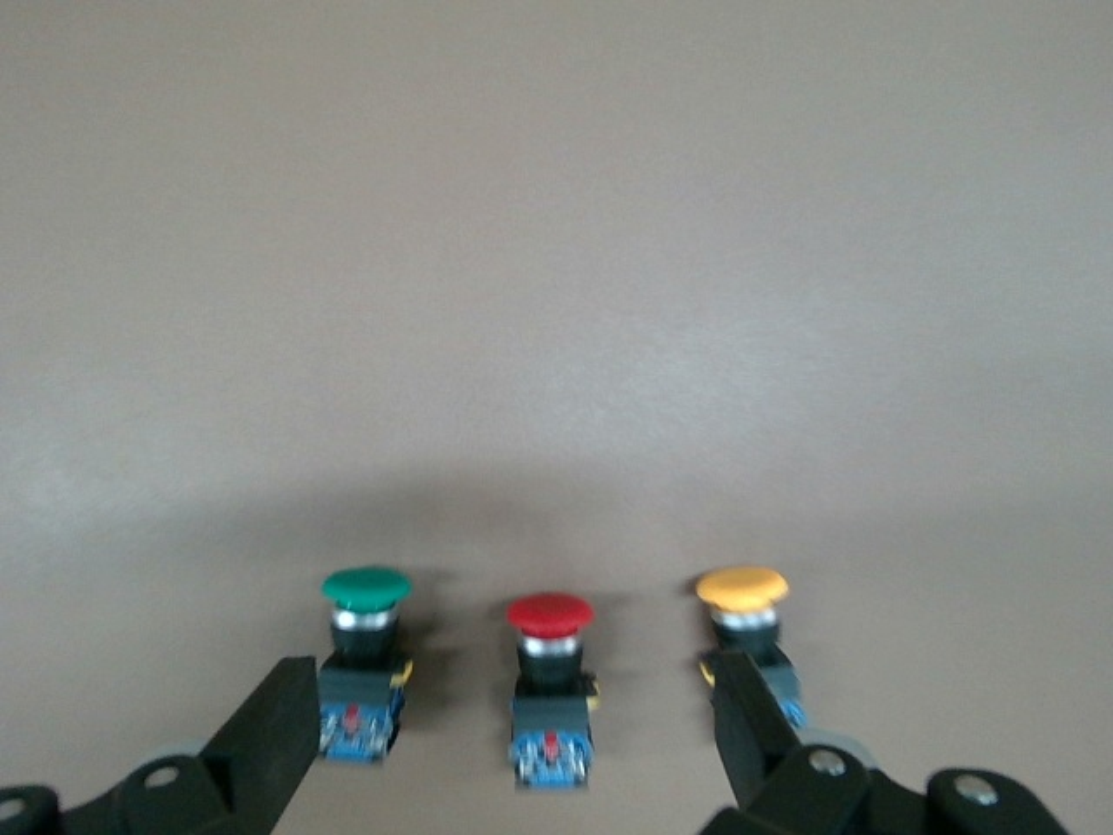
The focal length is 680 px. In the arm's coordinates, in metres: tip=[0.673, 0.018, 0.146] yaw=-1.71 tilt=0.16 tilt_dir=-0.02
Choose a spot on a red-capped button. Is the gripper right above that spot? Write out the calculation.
Red-capped button: at (546, 616)
Spot straight below the gripper: (541, 562)
Offset right in the image ~ 0.003 m
Offset up in the image ~ -0.020 m
Image right, in the arm's axes = (cos(yaw), sin(yaw)) = (cos(-1.71), sin(-1.71)) = (-0.139, -0.990)
Image up, in the arm's axes = (-sin(yaw), cos(yaw)) = (0.990, -0.139)
Move = offset right * image right + offset up * image up = 0.003 * (-0.139, -0.990) + (-0.020) * (0.990, -0.139) = (-0.020, 0.000) m
New position = tip + move = (0.673, 0.018) + (-0.020, 0.000) = (0.653, 0.018) m
Length of the move = sqrt((-0.020)**2 + 0.000**2) = 0.02000 m
Lined up (within 0.02 m)? 0.02000 >= 0.02, so no
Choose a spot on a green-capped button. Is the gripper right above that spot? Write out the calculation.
Green-capped button: at (357, 590)
Spot straight below the gripper: (541, 562)
Offset right in the image ~ -0.078 m
Offset up in the image ~ -0.007 m
Image right, in the arm's axes = (cos(yaw), sin(yaw)) = (cos(-1.71), sin(-1.71)) = (-0.139, -0.990)
Image up, in the arm's axes = (-sin(yaw), cos(yaw)) = (0.990, -0.139)
Move = offset right * image right + offset up * image up = -0.078 * (-0.139, -0.990) + (-0.007) * (0.990, -0.139) = (0.004, 0.078) m
New position = tip + move = (0.673, 0.018) + (0.004, 0.078) = (0.677, 0.096) m
Length of the move = sqrt(0.004**2 + 0.078**2) = 0.078 m
Lined up (within 0.02 m)? 0.078 >= 0.02, so no
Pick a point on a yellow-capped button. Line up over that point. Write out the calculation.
Yellow-capped button: at (743, 590)
Spot straight below the gripper: (541, 562)
Offset right in the image ~ 0.087 m
Offset up in the image ~ -0.009 m
Image right, in the arm's axes = (cos(yaw), sin(yaw)) = (cos(-1.71), sin(-1.71)) = (-0.139, -0.990)
Image up, in the arm's axes = (-sin(yaw), cos(yaw)) = (0.990, -0.139)
Move = offset right * image right + offset up * image up = 0.087 * (-0.139, -0.990) + (-0.009) * (0.990, -0.139) = (-0.021, -0.085) m
New position = tip + move = (0.673, 0.018) + (-0.021, -0.085) = (0.652, -0.067) m
Length of the move = sqrt((-0.021)**2 + (-0.085)**2) = 0.088 m
Lined up before the move (within 0.02 m)? 0.088 >= 0.02, so no
